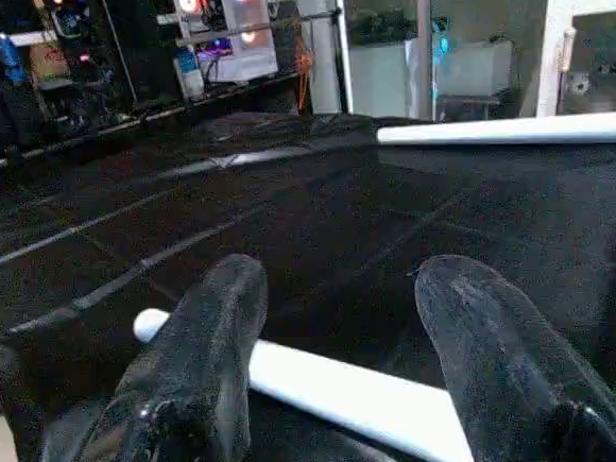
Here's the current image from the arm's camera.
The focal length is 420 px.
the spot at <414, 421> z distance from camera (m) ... 0.189
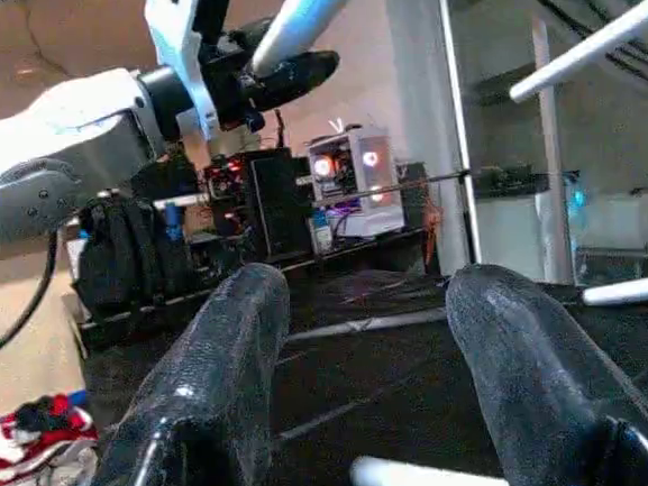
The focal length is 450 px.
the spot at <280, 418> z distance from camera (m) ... 0.454
